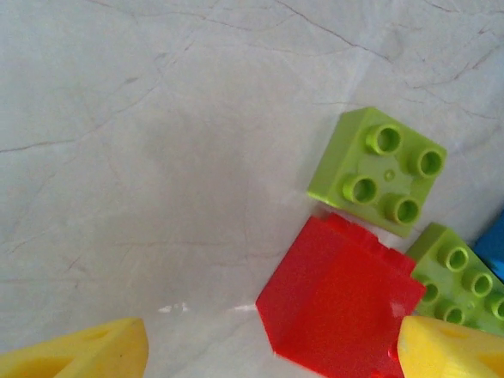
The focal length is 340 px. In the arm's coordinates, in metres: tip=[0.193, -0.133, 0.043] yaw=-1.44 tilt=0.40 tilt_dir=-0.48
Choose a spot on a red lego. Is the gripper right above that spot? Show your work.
Red lego: pixel (335, 302)
Where the gripper would land: (263, 317)
Error right in the picture: about 0.018 m
Error up in the picture: about 0.007 m
Picture right, in the arm's axes = (cos(yaw), sin(yaw)) = (cos(-1.44), sin(-1.44)) = (0.130, -0.991)
Picture up, in the arm's axes = (-sin(yaw), cos(yaw)) = (0.991, 0.130)
Move = error right * picture right + error up * picture up = 0.018 * (0.130, -0.991) + 0.007 * (0.991, 0.130) = (0.009, -0.017) m
Target = tip + move = (0.193, -0.133) + (0.009, -0.017) = (0.202, -0.150) m
Distance to move = sqrt(0.009^2 + (-0.017)^2) = 0.019 m
Lined up (within 0.02 m)? 0.019 < 0.02, so yes
